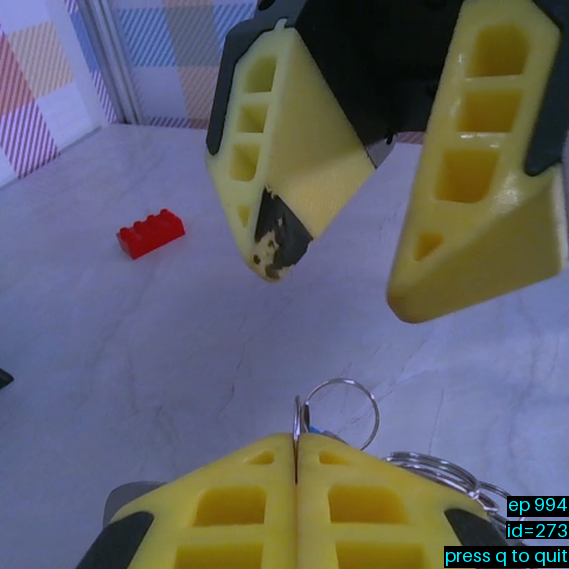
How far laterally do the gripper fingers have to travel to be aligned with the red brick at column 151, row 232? left: 5.9 inches
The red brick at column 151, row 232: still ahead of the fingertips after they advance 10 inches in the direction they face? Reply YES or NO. YES
